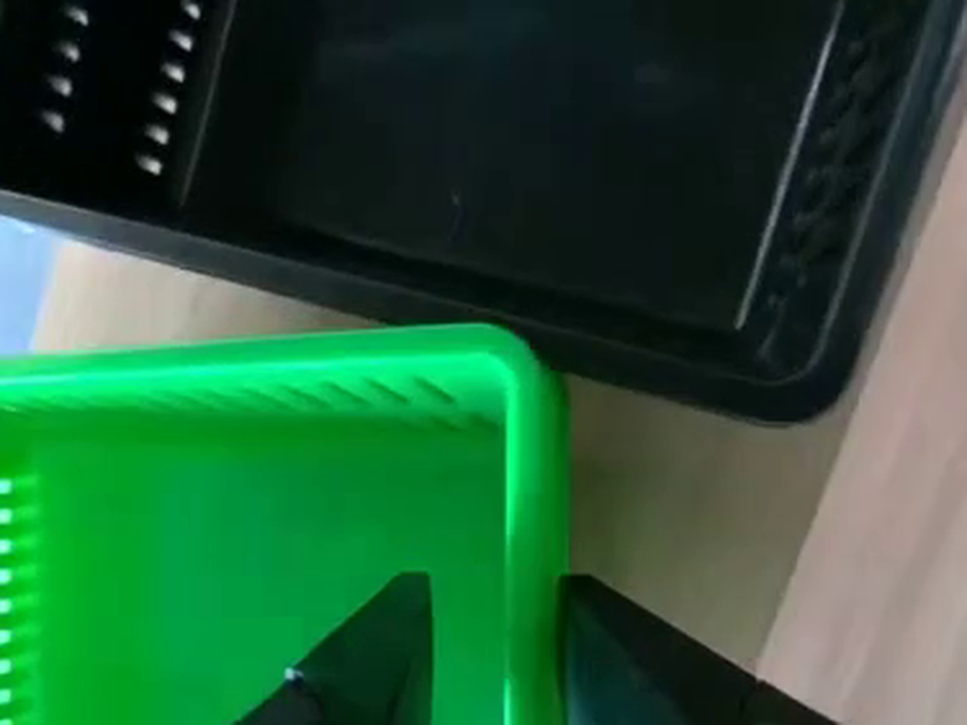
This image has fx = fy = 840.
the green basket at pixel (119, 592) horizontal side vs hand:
left
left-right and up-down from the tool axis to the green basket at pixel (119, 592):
left 88 mm and down 43 mm
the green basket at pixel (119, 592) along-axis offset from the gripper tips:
86 mm
